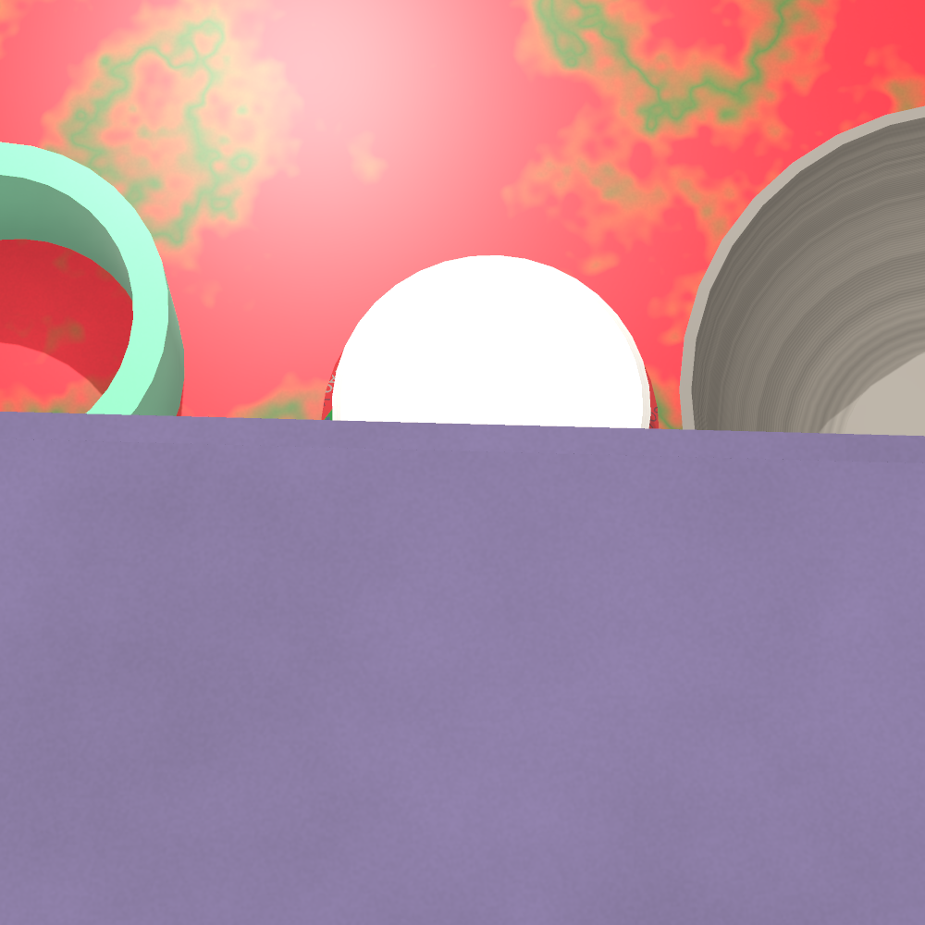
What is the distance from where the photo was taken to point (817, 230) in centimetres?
76.2

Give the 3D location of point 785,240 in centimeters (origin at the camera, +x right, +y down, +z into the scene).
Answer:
(8.5, -5.8, 75.7)

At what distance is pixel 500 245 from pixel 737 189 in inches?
2.68

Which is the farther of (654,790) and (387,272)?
(387,272)

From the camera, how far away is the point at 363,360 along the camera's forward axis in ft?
2.233

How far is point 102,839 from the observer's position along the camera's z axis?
0.389m

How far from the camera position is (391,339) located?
68.2 centimetres

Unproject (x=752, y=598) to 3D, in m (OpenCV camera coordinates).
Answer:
(0.040, 0.019, 0.399)

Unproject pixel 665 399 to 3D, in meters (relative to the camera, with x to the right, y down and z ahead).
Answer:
(0.055, -0.017, 0.784)

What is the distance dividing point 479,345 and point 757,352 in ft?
0.363

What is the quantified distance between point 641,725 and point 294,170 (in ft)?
1.410

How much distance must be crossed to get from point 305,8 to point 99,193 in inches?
4.02

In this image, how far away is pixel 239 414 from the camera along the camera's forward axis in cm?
78.2

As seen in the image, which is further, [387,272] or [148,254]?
[387,272]

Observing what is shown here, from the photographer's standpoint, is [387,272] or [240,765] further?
[387,272]

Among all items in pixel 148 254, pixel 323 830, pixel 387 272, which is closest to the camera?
pixel 323 830

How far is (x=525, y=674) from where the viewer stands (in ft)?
1.299

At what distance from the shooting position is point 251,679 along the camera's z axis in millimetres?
395

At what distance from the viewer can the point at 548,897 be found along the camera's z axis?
0.387 meters

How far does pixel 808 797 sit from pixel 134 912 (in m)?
0.092

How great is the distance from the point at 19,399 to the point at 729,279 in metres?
0.196

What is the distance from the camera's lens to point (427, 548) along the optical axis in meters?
0.401

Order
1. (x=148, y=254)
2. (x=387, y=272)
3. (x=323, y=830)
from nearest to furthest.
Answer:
(x=323, y=830)
(x=148, y=254)
(x=387, y=272)
